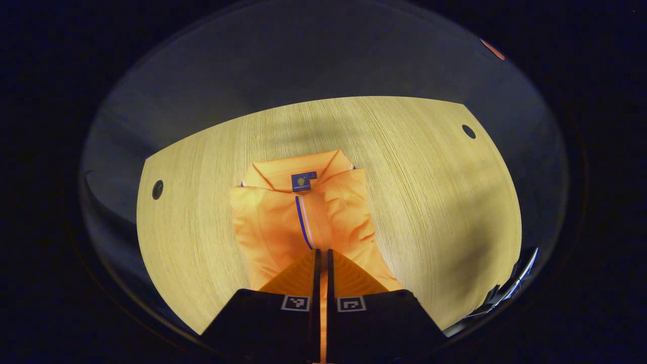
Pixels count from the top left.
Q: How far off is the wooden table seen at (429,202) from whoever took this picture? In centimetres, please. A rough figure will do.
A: approximately 24 centimetres
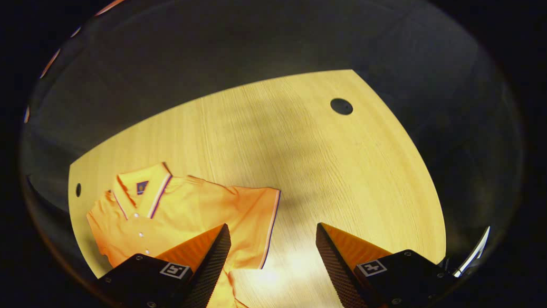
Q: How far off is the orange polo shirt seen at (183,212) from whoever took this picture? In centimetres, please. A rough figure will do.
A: approximately 25 centimetres
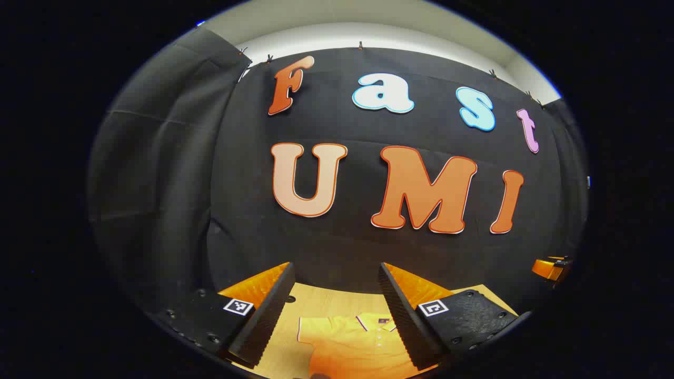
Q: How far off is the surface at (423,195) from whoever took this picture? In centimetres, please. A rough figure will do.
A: approximately 51 centimetres
